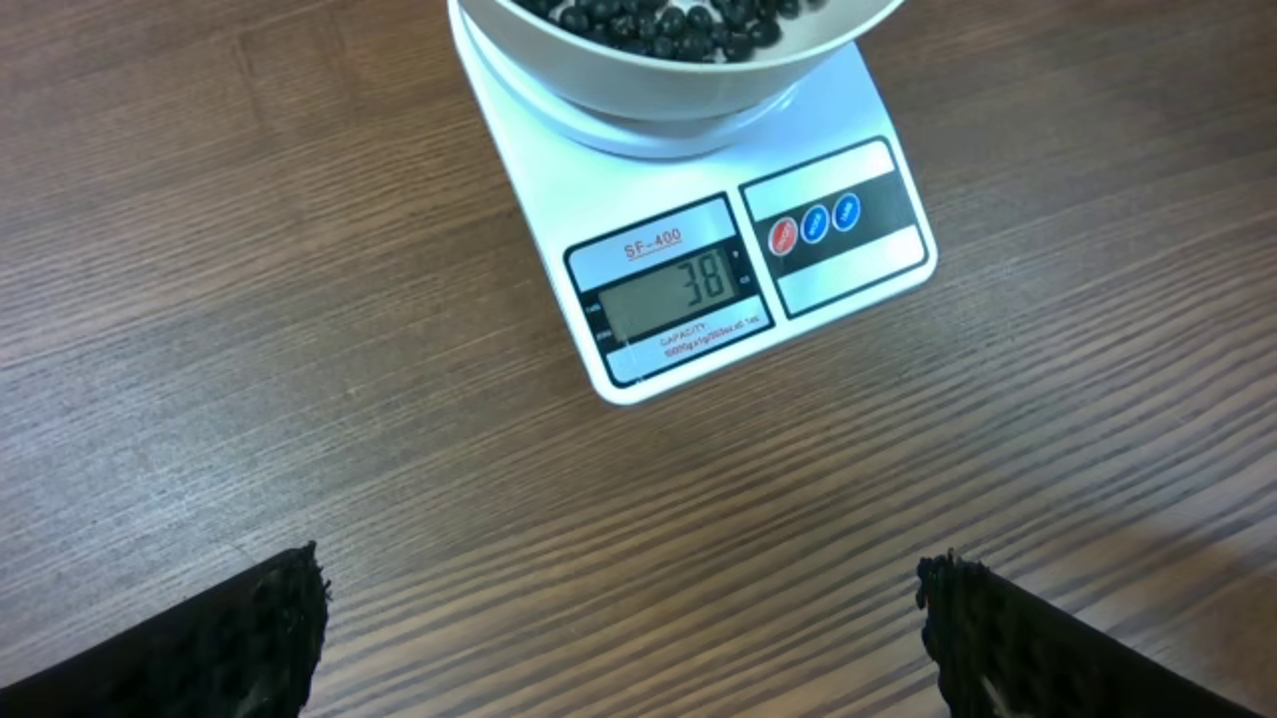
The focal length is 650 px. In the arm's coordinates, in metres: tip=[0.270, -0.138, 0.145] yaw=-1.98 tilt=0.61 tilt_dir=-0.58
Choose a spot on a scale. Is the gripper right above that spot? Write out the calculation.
Scale: at (849, 260)
Spot straight below the gripper: (589, 504)
Offset right in the picture ≈ 0.100 m
Offset up in the picture ≈ 0.097 m
Picture right, in the arm's axes = (cos(yaw), sin(yaw)) = (cos(-1.98), sin(-1.98)) = (-0.398, -0.917)
Picture up, in the arm's axes = (-sin(yaw), cos(yaw)) = (0.917, -0.398)
Move = offset right × picture right + offset up × picture up = 0.100 × (-0.398, -0.917) + 0.097 × (0.917, -0.398) = (0.049, -0.130) m
Target = tip + move = (0.270, -0.138) + (0.049, -0.130) = (0.319, -0.268) m
Length of the move = √(0.049² + (-0.130)²) = 0.139 m
Lined up (within 0.02 m)? 0.139 ≥ 0.02, so no
